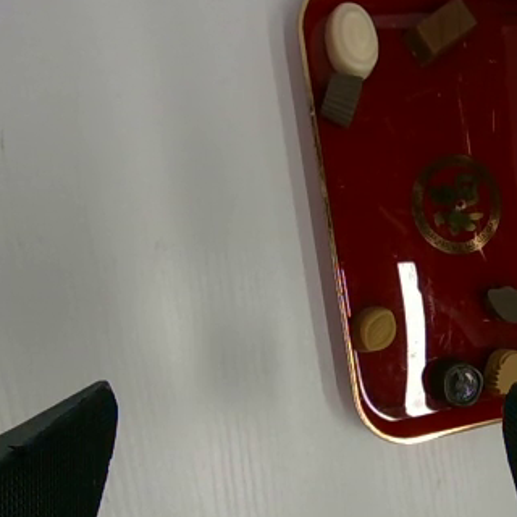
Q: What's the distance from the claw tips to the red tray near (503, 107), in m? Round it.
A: Roughly 0.27 meters.
